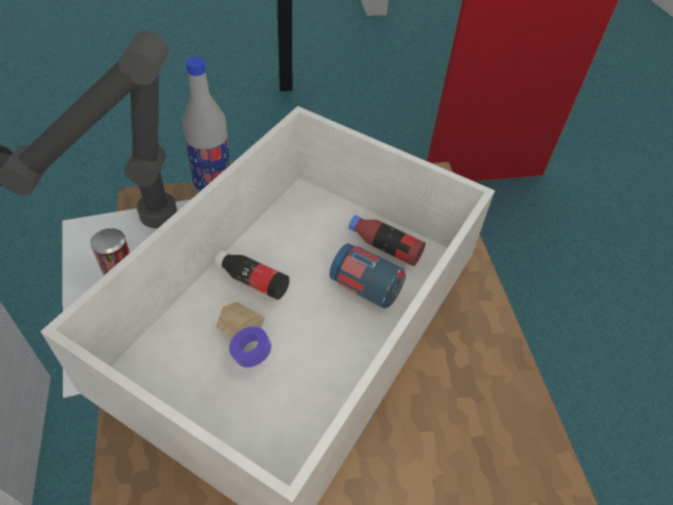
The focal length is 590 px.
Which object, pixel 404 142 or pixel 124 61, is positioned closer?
pixel 124 61

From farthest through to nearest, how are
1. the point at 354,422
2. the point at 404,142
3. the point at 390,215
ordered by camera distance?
the point at 404,142, the point at 390,215, the point at 354,422

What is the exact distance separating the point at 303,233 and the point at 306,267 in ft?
0.280

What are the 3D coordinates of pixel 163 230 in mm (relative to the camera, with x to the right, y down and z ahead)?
(-263, -33, 896)

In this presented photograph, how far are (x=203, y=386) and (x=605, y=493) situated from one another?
1.206 meters

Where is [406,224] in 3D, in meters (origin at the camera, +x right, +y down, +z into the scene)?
(0.136, -0.054, 1.146)

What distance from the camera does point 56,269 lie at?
6.379ft

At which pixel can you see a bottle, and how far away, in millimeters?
[388,239], 1074 millimeters

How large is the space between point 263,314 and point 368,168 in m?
0.334

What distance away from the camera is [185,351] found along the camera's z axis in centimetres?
95.3

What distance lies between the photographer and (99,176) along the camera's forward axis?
2.238m

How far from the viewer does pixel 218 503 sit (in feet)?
2.657

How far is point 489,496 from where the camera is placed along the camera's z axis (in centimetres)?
83.5

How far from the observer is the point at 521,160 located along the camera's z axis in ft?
7.469

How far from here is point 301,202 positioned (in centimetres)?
118.4

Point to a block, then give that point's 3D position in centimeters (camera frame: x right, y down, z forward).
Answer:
(238, 319), at (-15.7, 10.6, 93.8)

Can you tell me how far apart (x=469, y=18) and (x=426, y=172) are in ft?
3.151

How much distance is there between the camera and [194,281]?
3.411 ft

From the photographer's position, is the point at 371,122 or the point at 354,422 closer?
the point at 354,422
